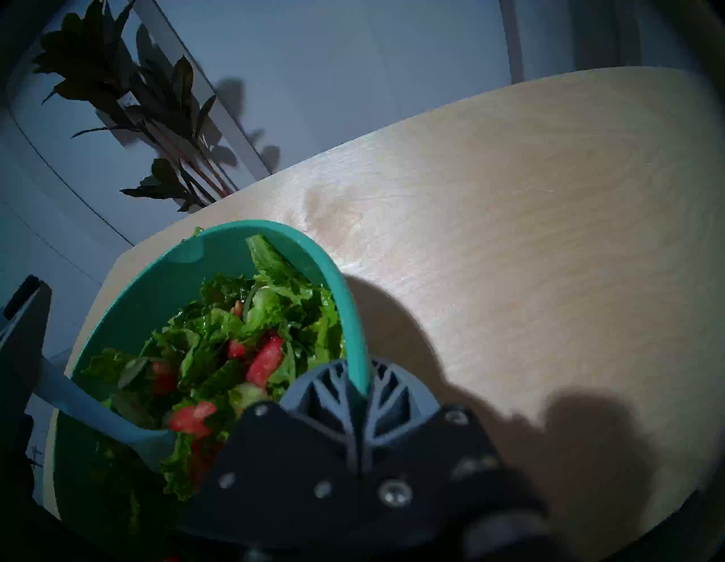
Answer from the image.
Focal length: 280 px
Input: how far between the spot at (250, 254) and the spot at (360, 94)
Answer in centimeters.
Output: about 139.7 cm
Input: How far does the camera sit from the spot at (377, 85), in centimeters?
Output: about 121.8 cm
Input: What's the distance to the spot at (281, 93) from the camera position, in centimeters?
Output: about 124.5 cm
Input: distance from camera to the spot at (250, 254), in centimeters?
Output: about 17.2 cm
